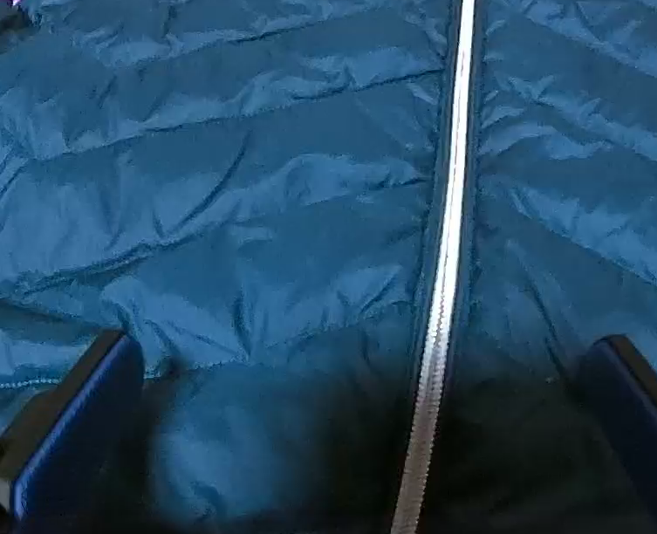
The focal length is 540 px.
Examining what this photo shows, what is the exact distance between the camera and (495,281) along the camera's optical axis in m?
0.14

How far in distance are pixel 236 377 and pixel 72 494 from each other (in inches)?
2.22

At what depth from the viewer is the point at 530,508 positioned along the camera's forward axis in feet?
0.36

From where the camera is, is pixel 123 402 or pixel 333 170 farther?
pixel 333 170

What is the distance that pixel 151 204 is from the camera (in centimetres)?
17.0

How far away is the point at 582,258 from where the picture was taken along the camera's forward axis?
142mm

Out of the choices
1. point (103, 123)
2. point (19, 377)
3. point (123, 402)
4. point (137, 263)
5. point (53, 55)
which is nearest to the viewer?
point (123, 402)

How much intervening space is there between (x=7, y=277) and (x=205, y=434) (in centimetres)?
9.5

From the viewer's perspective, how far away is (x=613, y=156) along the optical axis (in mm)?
162

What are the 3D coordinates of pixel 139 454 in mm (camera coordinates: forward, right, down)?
(118, -45, 46)

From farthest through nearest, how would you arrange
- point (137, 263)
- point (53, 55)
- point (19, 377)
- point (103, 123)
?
point (53, 55), point (103, 123), point (137, 263), point (19, 377)

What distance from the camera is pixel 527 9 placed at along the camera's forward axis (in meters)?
0.21

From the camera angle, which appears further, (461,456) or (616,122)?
(616,122)

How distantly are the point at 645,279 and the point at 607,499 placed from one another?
2.59 inches

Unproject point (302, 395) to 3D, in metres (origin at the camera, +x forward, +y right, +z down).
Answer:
(0.129, -0.007, 0.032)

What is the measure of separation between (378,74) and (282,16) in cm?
6.0

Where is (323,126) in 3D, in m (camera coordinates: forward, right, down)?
(0.183, -0.002, -0.049)

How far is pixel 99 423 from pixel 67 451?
0.01 meters

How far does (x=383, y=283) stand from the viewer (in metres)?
0.14

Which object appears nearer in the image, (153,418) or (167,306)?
(153,418)

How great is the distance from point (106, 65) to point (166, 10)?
0.05m

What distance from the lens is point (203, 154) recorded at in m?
0.18

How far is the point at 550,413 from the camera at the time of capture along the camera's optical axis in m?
0.12
